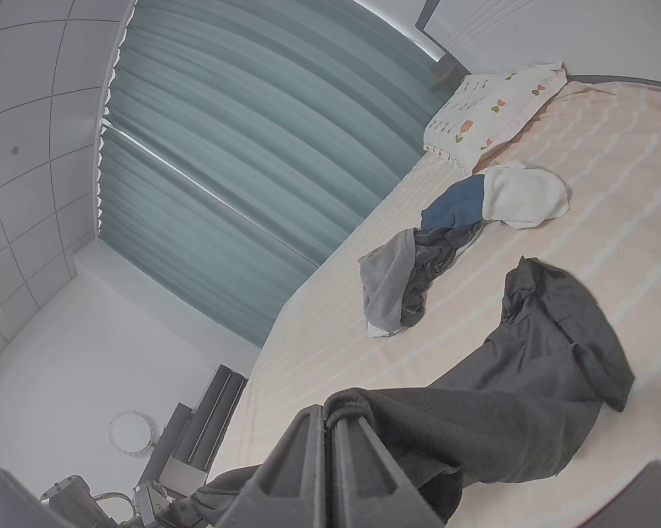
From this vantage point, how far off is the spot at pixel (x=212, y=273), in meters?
Maybe 2.344 meters.
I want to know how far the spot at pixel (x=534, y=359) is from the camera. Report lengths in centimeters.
Around 22.0 centimeters.
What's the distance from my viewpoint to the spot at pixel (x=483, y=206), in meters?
Its depth is about 0.379 meters.
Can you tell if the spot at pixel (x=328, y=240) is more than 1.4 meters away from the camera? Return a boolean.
true
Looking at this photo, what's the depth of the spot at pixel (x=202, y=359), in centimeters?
254.7 centimeters from the camera.
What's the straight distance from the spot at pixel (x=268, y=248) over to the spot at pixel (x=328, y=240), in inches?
roughly 21.5 inches
